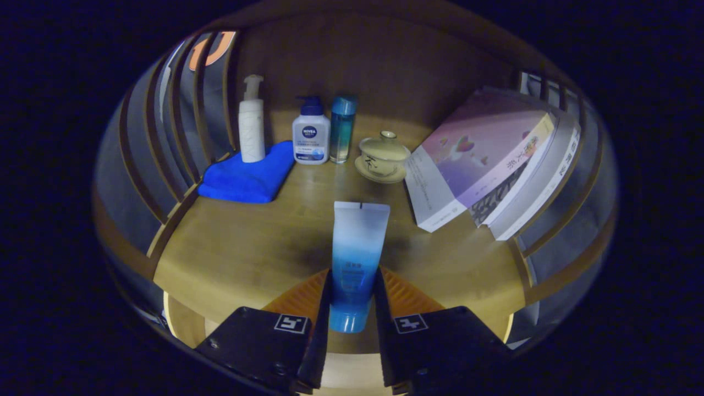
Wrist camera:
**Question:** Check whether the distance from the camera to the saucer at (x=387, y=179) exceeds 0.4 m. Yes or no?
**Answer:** No

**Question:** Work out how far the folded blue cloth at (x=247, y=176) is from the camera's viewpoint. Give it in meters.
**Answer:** 0.226 m

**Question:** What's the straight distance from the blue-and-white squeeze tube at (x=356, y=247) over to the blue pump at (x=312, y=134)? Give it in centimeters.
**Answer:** 22.1 cm

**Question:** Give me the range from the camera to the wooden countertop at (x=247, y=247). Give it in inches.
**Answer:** 6.8 in

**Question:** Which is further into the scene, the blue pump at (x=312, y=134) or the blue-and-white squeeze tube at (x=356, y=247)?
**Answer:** The blue pump

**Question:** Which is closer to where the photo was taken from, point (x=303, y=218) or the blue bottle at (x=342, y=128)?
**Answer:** Point (x=303, y=218)

